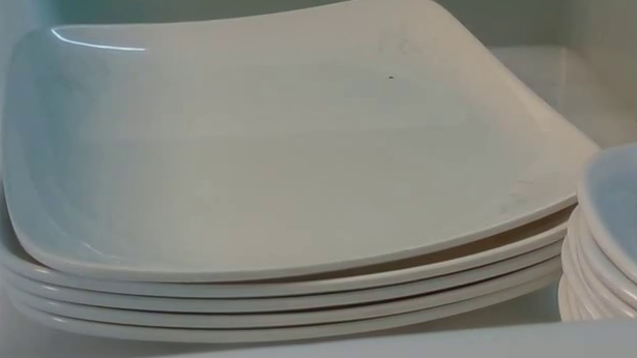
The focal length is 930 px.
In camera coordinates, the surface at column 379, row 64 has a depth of 47.0 centimetres.
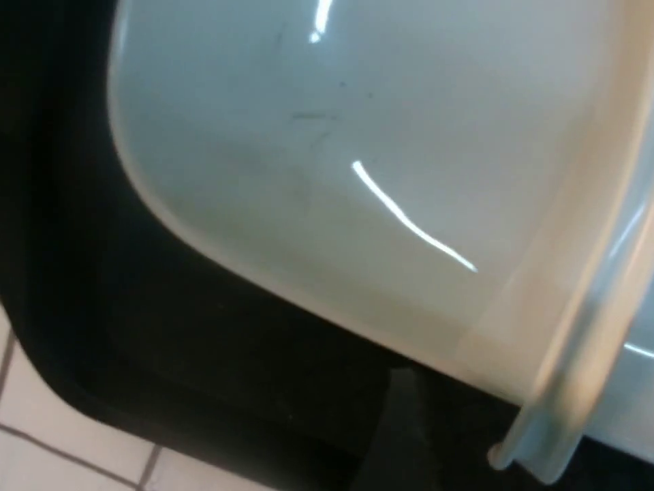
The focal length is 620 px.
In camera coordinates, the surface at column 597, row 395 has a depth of 14.0 centimetres.
